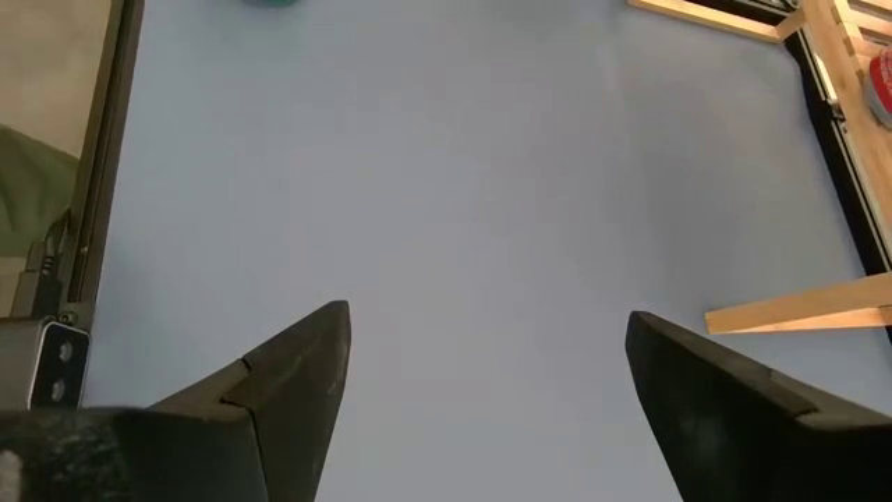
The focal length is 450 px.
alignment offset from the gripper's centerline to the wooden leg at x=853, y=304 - right by 25.9 cm; down by 8.2 cm
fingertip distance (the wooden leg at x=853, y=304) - 32.2 cm
